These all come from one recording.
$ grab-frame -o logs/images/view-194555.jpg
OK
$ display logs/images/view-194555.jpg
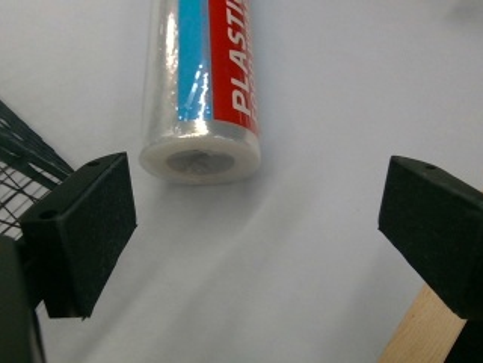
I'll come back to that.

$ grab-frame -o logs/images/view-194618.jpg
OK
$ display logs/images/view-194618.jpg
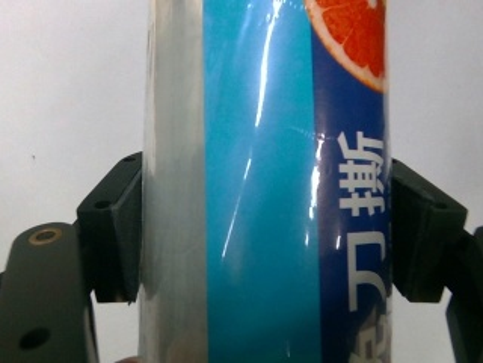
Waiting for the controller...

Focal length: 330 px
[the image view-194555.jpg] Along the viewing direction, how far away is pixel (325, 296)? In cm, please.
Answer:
17.1 centimetres
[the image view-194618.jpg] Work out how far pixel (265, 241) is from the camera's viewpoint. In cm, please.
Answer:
6.5 centimetres
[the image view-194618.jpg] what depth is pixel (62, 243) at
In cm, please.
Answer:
6.8 centimetres
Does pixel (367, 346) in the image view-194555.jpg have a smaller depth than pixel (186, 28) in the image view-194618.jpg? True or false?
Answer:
false
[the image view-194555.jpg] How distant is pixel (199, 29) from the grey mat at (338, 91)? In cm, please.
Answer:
9.7 centimetres
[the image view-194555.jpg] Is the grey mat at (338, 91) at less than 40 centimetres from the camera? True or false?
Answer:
true
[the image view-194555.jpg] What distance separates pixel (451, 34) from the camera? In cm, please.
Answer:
22.4 centimetres
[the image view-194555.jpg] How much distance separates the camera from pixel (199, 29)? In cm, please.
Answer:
16.0 centimetres
